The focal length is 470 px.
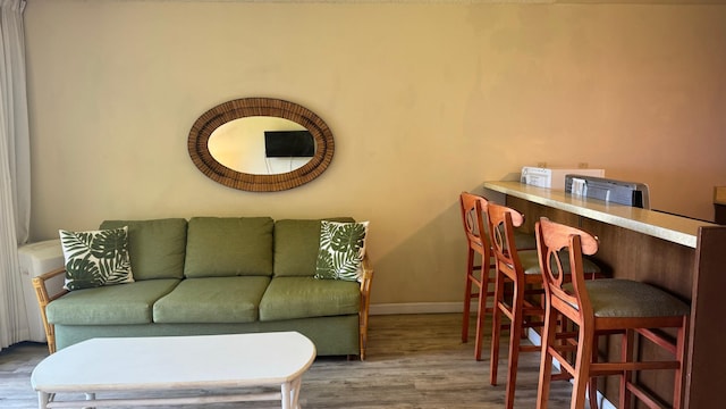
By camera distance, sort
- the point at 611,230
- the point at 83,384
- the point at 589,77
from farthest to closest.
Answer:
the point at 589,77
the point at 611,230
the point at 83,384

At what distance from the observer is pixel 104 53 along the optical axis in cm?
356

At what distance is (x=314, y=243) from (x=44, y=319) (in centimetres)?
174

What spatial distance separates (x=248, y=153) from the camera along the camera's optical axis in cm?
369

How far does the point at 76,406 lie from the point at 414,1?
131 inches

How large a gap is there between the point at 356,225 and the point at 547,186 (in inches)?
53.6

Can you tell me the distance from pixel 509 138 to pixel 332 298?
1978 mm

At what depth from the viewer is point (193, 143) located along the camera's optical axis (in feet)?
11.9

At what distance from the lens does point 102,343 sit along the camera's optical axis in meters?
2.33

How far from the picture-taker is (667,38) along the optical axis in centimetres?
377

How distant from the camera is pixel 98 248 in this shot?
3.18 meters

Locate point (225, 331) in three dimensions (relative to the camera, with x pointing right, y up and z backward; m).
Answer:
(-0.85, -0.78, -2.93)

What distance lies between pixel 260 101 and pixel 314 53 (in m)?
0.56

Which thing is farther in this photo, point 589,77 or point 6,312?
point 589,77

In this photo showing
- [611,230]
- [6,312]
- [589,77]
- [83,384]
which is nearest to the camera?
[83,384]

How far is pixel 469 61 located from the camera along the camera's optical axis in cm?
372

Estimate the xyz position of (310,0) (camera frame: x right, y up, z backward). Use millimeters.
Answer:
(-400, 1543, -3586)

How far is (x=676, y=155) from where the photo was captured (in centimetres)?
388

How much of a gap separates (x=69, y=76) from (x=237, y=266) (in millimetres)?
1929

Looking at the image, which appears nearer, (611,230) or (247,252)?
(611,230)

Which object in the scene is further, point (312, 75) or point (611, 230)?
point (312, 75)

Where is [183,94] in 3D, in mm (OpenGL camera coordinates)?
(-1380, 840, -3633)

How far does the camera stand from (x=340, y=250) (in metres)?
3.22
